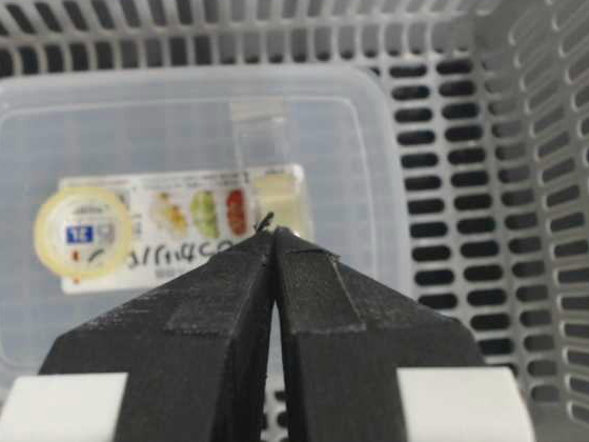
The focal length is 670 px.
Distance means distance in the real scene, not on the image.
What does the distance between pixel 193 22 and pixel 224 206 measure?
0.138m

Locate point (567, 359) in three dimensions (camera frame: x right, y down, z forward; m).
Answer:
(0.156, 0.079, 0.383)

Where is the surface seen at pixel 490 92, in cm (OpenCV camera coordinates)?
(12.5, -8.2, 42.7)

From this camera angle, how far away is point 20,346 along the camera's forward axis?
0.984 feet

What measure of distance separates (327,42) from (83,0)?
149mm

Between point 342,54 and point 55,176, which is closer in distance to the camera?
point 55,176

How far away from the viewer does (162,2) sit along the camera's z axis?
1.235ft

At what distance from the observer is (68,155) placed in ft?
1.034

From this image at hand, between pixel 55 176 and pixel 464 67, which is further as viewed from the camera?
pixel 464 67

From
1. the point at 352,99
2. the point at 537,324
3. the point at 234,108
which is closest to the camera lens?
the point at 234,108

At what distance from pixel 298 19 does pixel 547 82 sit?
0.491 feet

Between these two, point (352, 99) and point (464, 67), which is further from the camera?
point (464, 67)

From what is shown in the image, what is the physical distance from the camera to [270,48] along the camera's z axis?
16.59 inches

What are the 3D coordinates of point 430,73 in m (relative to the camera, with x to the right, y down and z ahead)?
(0.086, -0.093, 0.421)

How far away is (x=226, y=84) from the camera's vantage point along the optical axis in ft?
1.080

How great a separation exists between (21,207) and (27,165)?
20 millimetres

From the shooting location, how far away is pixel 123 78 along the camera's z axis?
32.5 cm

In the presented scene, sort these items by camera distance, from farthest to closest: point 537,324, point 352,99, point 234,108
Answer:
point 537,324 → point 352,99 → point 234,108

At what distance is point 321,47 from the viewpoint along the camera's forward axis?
0.426 m

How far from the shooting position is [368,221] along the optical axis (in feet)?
1.061

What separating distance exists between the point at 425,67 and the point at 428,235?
0.354 ft

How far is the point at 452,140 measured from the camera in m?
0.422
